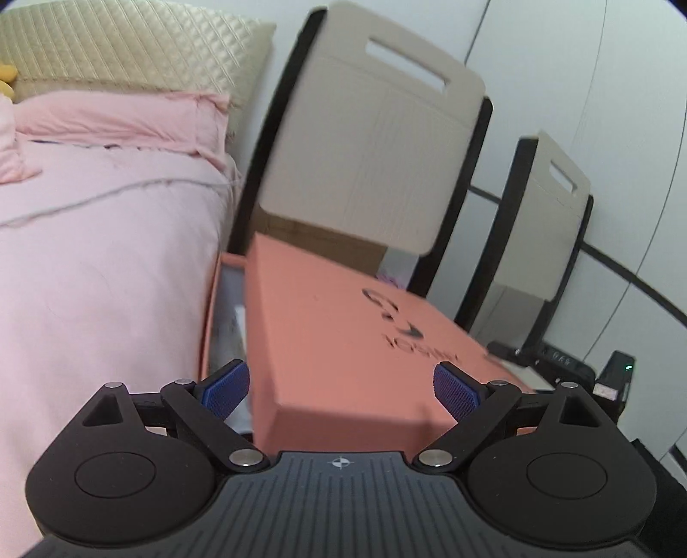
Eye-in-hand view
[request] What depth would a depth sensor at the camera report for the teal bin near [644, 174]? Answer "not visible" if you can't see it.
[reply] not visible
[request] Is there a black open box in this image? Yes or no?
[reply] No.
